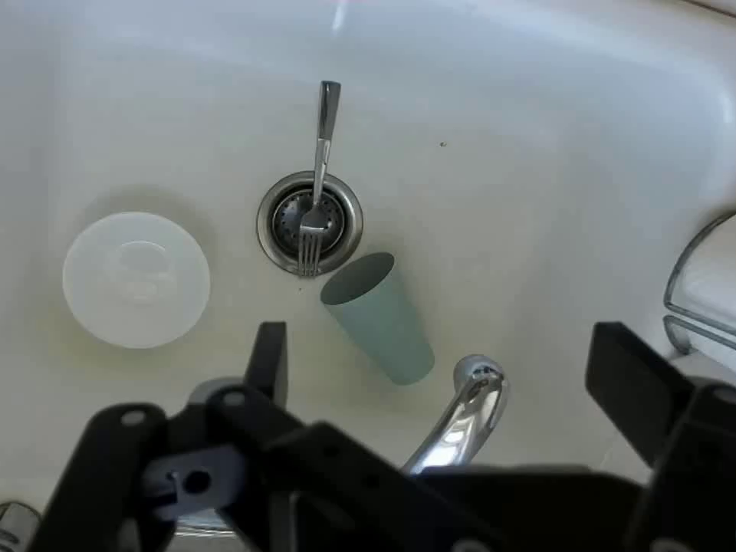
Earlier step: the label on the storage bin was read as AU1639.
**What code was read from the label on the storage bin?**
The code read from the storage bin label was AU1639.

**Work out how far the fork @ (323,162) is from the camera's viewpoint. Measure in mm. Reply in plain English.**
In this image, the depth of the fork @ (323,162) is roughly 575 mm.

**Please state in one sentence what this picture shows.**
The picture shows a white sink containing several pieces of tableware, viewed from above past a black robotic gripper.

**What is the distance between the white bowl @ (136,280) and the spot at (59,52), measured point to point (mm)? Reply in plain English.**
The direct distance between the white bowl @ (136,280) and the spot at (59,52) works out to 216 mm.

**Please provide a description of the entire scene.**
A white sink is seen from above, with a metal fork lying across its drain, a white dish on the left and a pale blue-green cup lying on its side near the drain. A shiny curved faucet extends over the sink from the lower part of the view. The black parts of a gripper occupy the lower edge, and a metal wire object is partly visible at the right.

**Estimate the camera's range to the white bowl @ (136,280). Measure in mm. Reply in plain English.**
The estimated depth of the white bowl @ (136,280) from the camera is 551 mm.

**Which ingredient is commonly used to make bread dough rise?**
Yeast.

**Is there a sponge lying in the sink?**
No, there is no sponge visible in the sink.

